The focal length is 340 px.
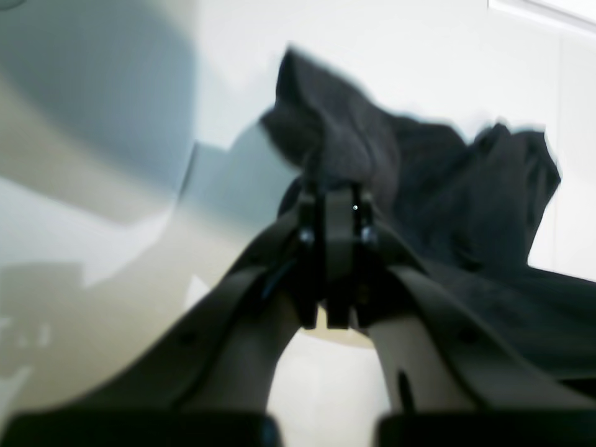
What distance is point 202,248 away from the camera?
297 millimetres

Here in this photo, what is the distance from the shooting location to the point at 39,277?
27.9cm

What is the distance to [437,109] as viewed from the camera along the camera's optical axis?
331 millimetres

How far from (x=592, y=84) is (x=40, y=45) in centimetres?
56.0

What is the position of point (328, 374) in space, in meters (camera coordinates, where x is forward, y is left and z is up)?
(0.320, -0.030, -0.144)

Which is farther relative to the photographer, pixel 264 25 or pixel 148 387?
pixel 264 25

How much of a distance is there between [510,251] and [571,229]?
0.108 metres

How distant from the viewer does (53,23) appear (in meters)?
0.287

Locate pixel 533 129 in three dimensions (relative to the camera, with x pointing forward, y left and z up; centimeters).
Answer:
(35.3, -26.4, 10.6)

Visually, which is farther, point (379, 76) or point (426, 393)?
point (379, 76)

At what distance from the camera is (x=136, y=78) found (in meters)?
0.293

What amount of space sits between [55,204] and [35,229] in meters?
0.024

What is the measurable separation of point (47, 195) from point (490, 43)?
0.441 metres

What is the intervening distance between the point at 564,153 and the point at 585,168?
33 mm

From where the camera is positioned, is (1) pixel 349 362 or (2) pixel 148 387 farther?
(1) pixel 349 362

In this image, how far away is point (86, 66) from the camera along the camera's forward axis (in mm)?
289

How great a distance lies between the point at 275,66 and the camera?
0.308m

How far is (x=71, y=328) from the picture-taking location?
282mm

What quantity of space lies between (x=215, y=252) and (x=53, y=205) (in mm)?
127

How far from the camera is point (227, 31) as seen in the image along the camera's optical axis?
0.304 m

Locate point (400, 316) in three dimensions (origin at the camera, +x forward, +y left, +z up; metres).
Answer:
(0.077, -0.024, -0.022)
